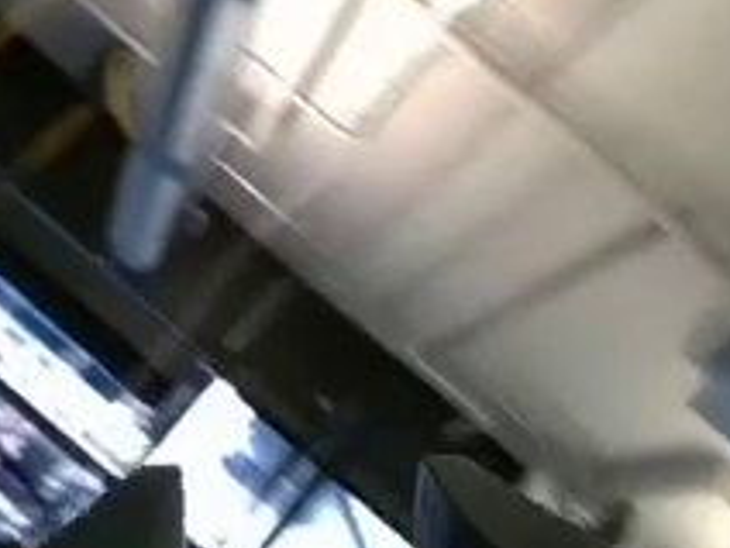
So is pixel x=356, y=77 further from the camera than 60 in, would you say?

yes

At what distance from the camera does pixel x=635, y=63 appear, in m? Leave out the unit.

2.568

